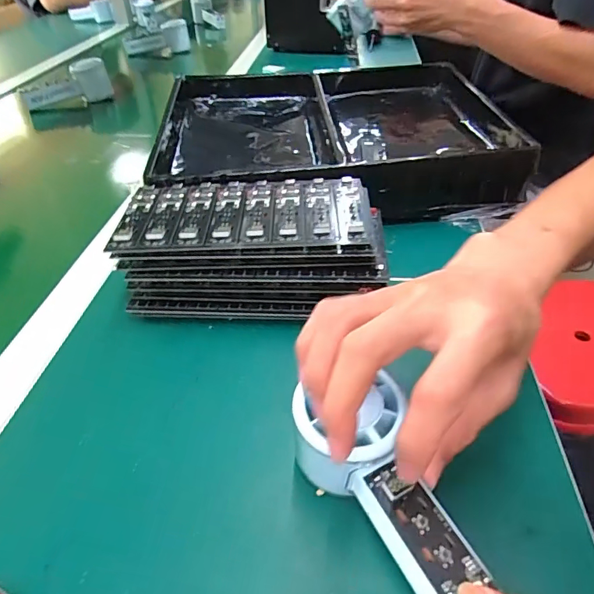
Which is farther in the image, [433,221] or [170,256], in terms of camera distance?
[433,221]

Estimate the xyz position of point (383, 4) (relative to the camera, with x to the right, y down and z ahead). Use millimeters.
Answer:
(121, -407, 621)

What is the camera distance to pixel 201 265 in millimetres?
334

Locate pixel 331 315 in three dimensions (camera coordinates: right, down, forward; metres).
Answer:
(0.015, 0.008, 0.200)

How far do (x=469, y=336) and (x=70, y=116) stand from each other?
0.886 metres

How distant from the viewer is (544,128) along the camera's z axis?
850 millimetres

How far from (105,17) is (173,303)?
1.503 metres

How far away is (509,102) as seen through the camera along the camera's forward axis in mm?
817

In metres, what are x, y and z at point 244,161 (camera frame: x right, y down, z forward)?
(-0.059, -0.151, 0.495)

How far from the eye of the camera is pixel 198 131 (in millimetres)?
549

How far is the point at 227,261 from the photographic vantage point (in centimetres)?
33.2

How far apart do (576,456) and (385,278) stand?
11.06 inches

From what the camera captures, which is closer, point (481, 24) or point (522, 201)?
point (522, 201)

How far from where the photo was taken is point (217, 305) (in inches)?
13.80

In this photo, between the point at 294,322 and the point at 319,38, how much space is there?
997mm

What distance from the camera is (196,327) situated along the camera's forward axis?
0.355 meters

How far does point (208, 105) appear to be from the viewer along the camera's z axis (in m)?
0.613

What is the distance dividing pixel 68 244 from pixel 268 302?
45.40 inches

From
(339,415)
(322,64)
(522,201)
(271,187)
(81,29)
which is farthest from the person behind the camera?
(81,29)

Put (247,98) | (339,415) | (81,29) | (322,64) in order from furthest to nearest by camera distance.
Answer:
(81,29) > (322,64) > (247,98) > (339,415)

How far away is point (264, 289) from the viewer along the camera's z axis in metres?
0.339

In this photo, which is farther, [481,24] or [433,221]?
[481,24]

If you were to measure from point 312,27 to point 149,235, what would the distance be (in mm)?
939
